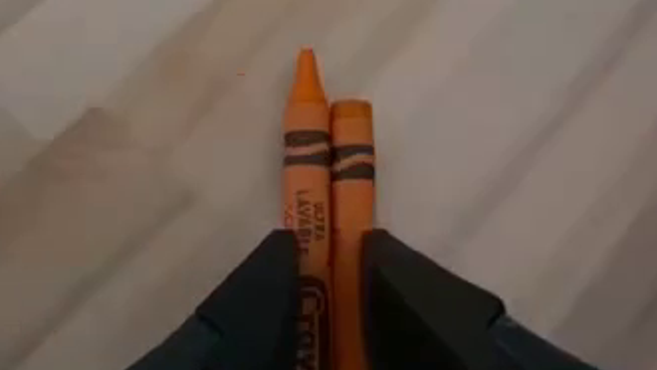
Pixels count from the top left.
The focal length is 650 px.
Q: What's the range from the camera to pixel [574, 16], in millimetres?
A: Maybe 133 mm.
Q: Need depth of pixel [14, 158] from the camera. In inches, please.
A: That's 4.2 in.
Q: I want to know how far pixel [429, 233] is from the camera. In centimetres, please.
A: Roughly 11.9 cm from the viewpoint.
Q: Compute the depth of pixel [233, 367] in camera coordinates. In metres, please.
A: I'd estimate 0.062 m.
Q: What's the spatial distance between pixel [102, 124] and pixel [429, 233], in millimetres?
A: It's about 62 mm.
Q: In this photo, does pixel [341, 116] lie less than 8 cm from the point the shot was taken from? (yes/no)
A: No
